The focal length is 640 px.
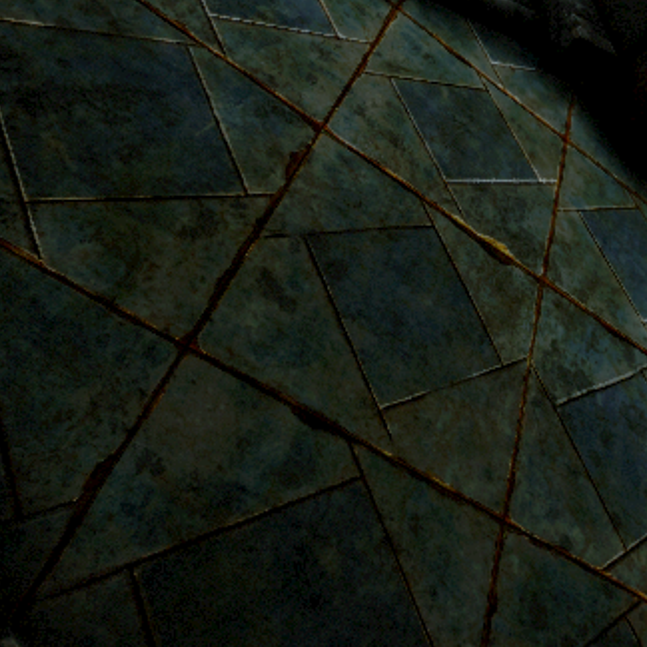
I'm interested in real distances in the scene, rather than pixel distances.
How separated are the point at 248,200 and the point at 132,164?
30cm

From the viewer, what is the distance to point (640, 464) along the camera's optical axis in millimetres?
2010

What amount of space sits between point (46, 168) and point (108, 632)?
1.02 metres

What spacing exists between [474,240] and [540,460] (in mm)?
781

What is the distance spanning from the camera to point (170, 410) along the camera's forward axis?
144cm

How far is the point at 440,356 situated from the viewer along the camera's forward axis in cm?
185

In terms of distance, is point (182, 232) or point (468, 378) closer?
point (182, 232)

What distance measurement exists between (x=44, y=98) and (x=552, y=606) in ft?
5.97

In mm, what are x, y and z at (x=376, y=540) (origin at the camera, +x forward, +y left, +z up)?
(1497, -132, -508)

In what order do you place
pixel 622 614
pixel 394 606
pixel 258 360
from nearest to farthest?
pixel 394 606, pixel 258 360, pixel 622 614

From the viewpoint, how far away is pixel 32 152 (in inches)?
62.9

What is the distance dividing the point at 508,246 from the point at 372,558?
4.09 ft

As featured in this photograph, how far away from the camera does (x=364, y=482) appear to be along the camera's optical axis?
5.10 feet

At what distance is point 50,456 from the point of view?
1.31m

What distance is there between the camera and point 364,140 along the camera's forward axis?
7.06ft

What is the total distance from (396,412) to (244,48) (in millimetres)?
1266

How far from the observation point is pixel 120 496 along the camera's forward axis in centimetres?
132

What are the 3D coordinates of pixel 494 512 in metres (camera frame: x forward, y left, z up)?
(1.67, -0.47, -0.51)

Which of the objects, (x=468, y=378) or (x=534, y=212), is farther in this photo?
(x=534, y=212)

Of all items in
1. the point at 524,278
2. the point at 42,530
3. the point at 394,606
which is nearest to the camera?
the point at 42,530

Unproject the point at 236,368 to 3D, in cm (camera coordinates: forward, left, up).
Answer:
(156, 19, -11)

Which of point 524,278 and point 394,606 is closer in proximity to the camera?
point 394,606

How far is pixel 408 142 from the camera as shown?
2.25m
